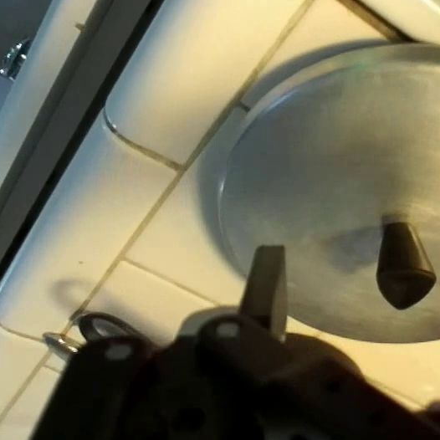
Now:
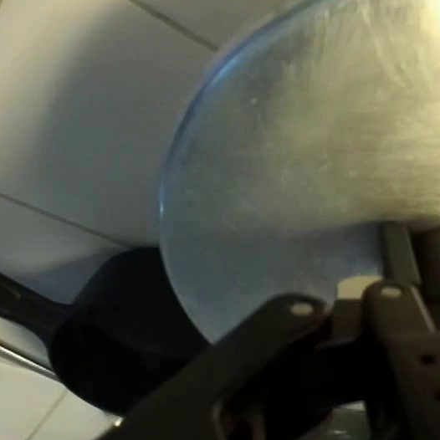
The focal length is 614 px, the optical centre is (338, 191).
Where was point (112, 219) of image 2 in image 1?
hidden
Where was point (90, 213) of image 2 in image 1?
hidden
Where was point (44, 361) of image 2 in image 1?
hidden
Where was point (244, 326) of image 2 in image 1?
on the gripper
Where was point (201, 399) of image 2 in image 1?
on the gripper
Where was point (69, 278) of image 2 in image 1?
hidden
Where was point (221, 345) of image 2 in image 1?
on the gripper
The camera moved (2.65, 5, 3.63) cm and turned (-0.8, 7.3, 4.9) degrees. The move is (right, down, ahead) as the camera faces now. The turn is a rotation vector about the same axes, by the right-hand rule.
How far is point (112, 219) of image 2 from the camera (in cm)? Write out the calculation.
Same point in image 1: hidden, so can't triangulate
Depth by eye ≈ 28.1 cm
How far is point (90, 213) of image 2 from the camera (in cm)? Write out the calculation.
Same point in image 1: hidden, so can't triangulate
Depth by eye ≈ 27.7 cm
